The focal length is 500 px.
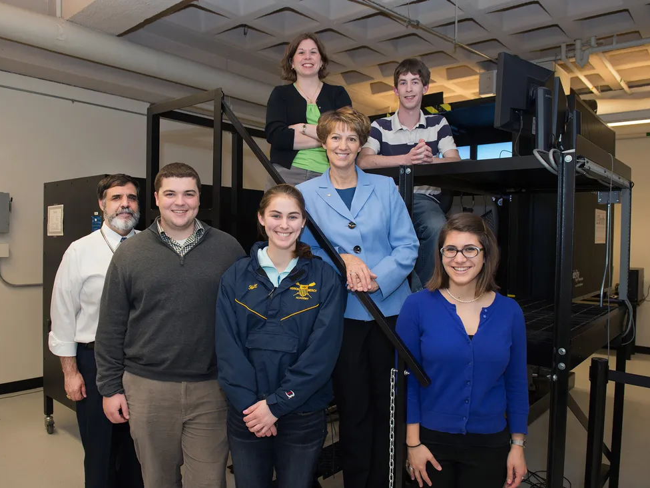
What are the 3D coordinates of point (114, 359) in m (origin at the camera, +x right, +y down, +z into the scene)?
(-0.78, 0.43, 1.85)

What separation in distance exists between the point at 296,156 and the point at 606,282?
7.88 feet

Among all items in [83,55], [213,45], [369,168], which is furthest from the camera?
[213,45]

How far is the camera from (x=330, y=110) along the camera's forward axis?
234 centimetres

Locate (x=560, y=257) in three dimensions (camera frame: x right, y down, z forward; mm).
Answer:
(831, 48, 1794)

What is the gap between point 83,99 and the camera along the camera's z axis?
5.03 m

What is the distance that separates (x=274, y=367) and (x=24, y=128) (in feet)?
13.9

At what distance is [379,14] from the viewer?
14.8ft

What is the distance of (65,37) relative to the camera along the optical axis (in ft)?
12.5

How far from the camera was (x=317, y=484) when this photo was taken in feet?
8.25

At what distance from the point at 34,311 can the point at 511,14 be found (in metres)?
5.12

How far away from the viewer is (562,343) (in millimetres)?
1787

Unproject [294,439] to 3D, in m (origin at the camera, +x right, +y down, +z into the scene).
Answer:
(-0.10, 0.64, 1.66)

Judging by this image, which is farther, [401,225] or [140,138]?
[140,138]

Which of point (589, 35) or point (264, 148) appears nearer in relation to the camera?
point (589, 35)

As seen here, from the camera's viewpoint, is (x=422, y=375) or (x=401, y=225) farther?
(x=401, y=225)

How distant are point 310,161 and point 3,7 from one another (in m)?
2.82

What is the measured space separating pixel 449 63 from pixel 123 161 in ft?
12.0

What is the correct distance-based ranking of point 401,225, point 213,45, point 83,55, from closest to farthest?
point 401,225 < point 83,55 < point 213,45

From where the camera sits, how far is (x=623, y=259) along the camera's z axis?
2.76m

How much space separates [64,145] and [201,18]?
1.83 metres

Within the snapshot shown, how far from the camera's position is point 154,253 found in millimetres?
1847

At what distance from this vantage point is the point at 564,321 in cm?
178
